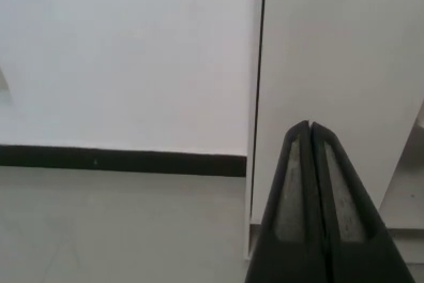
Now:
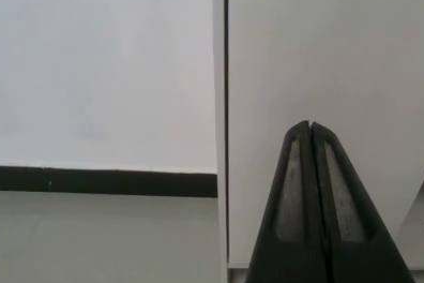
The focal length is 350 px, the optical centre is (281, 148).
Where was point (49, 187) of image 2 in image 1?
[95, 165]
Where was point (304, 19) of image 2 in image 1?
[318, 29]
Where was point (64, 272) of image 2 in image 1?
[113, 232]
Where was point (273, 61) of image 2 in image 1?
[296, 57]
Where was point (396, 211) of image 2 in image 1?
[383, 173]
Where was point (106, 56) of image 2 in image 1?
[152, 55]
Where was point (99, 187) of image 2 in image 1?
[137, 165]
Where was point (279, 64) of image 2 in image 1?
[300, 59]
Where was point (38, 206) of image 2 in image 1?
[86, 181]
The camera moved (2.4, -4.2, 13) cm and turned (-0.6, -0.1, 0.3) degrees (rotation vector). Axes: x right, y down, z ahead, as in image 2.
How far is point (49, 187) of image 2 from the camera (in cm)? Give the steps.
Match in image 1: (95, 165)
Lens distortion: small
With the camera's turn undone = (95, 165) rotated by (0.6, 0.1, -0.3) degrees = (96, 162)
Parallax in x = 96 − 49 = 47 px
Pixels from centre = 96 − 281 = -185 px
Depth = (focal length × move right − pixels from centre × move ahead) ÷ parallax = (350 × 2.4 − (-185) × 13) ÷ 47 = (840 − (-2405)) ÷ 47 = 3245 ÷ 47 = 69.0 cm
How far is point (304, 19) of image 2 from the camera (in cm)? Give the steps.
Match in image 1: (318, 29)
Lens distortion: small
With the camera's turn undone = (318, 29) rotated by (0.6, 0.1, -0.3) degrees = (318, 25)
Parallax in x = 318 − 304 = 14 px
Pixels from centre = 318 − 281 = 37 px
Depth = (focal length × move right − pixels from centre × move ahead) ÷ parallax = (350 × 2.4 − 37 × 13) ÷ 14 = (840 − 481) ÷ 14 = 359 ÷ 14 = 25.6 cm
